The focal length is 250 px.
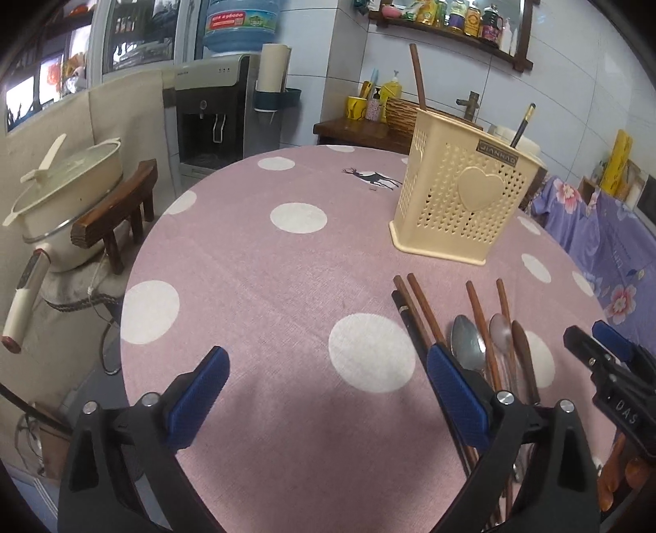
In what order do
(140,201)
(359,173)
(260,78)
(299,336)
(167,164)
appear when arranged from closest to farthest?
(299,336)
(140,201)
(359,173)
(260,78)
(167,164)

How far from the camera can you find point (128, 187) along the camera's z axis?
299 mm

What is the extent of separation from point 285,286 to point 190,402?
6.06 inches

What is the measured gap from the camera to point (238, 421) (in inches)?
5.20

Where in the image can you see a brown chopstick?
[417,75]

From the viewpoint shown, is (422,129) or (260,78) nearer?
(422,129)

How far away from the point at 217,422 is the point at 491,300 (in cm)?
28.6

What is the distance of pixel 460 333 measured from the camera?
0.605 ft

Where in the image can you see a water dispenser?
(213,110)

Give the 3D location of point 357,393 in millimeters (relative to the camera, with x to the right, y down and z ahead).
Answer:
(20, 81, 158)

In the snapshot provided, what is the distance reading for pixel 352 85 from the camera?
0.89 meters

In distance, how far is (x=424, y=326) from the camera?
204mm

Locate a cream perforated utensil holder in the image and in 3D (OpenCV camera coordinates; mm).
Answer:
(463,205), at (141, -74, 230)

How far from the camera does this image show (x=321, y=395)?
0.505 ft

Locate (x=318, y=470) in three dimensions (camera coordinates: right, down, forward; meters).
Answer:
(-0.006, 0.116, 0.117)

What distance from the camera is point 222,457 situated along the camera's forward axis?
0.11 m

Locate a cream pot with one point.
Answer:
(69, 205)

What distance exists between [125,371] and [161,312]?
0.06 m

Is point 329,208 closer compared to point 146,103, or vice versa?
point 329,208

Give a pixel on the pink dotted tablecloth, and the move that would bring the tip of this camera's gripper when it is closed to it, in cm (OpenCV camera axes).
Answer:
(266, 287), offset (-5.4, -2.4, 8.5)

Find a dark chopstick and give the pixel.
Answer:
(521, 124)

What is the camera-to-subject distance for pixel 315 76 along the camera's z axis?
2.277ft

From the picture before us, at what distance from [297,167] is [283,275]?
27.6cm
